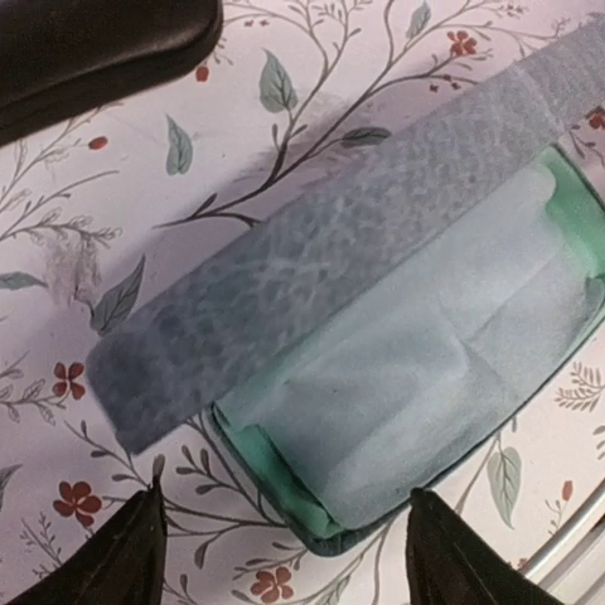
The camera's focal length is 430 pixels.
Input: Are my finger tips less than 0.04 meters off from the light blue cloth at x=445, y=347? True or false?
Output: False
